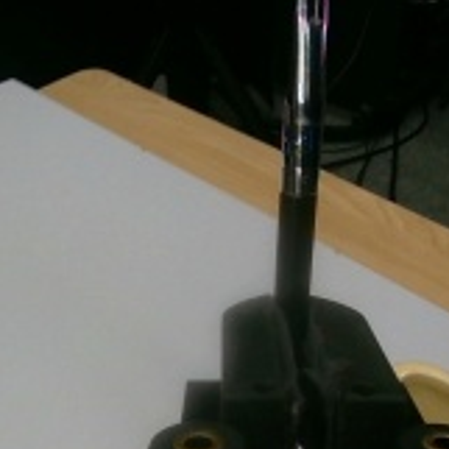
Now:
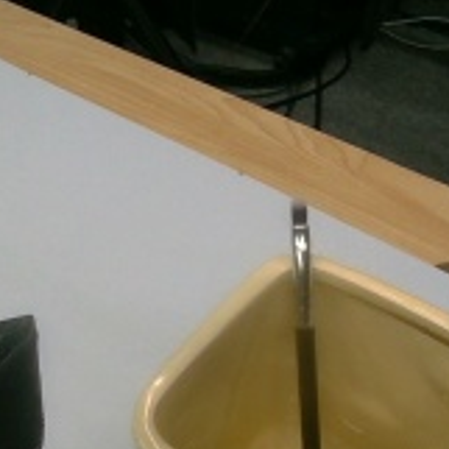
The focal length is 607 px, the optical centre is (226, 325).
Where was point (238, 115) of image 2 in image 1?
[332, 193]
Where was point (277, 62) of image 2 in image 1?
[355, 118]
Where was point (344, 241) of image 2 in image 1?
[435, 323]
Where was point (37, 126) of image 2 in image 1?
[150, 201]
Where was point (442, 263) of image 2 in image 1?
out of view
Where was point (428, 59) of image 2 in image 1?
out of view
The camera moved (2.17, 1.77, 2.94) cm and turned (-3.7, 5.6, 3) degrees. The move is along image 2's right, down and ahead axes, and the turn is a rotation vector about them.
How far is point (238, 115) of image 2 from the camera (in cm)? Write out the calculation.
Same point in image 1: (332, 193)
Lens distortion: small
Corrected for the turn = (332, 193) rotated by (3.7, -5.6, -3) degrees = (265, 149)
Disparity in y = 149 - 115 = 34 px
Pixels from centre = 149 - 325 = -176 px
Depth = (focal length * move down - pixels from centre * move ahead) / disparity = (607 * 1.77 - (-176) * 2.94) / 34 = (1074.39 - (-517.44)) / 34 = 1591.83 / 34 = 46.8 cm
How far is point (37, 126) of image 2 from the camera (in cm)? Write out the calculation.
Same point in image 1: (150, 201)
Lens distortion: small
Corrected for the turn = (150, 201) rotated by (3.7, -5.6, -3) degrees = (79, 163)
Disparity in x = 79 - 37 = 42 px
Pixels from centre = 79 - 226 = -147 px
Depth = (focal length * move right - pixels from centre * move ahead) / disparity = (607 * 2.17 - (-147) * 2.94) / 42 = (1317.19 - (-432.18)) / 42 = 1749.37 / 42 = 41.7 cm
